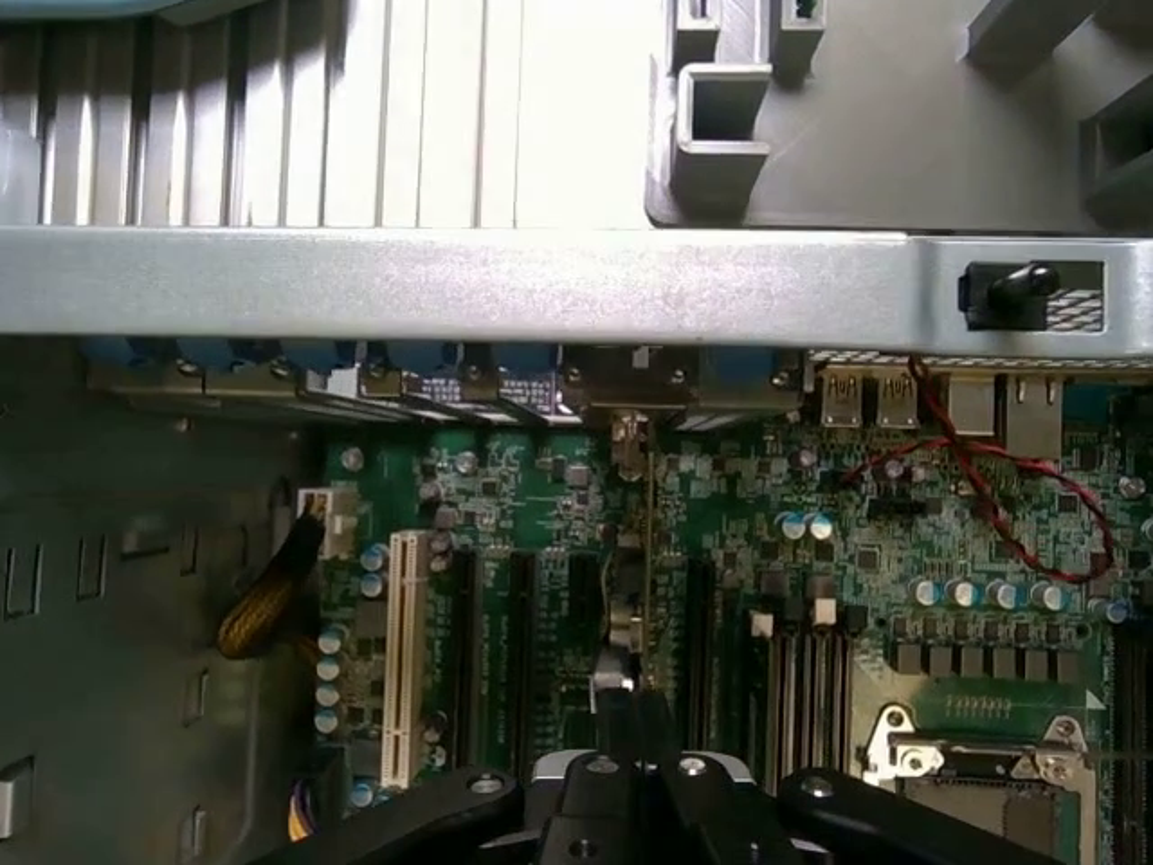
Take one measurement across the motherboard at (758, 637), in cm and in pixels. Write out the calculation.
Physical span ~ 27.7 cm
Edges: (319, 637), (1130, 637)
Span in the image = 1130 - 319 = 811 px
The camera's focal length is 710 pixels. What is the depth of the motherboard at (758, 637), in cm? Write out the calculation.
Depth = focal length * physical span / span in the image = 710 * 27.7 / 811 = 24.3 cm
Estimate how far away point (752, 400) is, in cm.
14.1
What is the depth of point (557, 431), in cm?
25.4
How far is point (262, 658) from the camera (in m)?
0.23
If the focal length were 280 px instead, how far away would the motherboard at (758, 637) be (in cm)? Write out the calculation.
Depth = focal length * physical span / span in the image = 280 * 27.7 / 811 = 9.6 cm
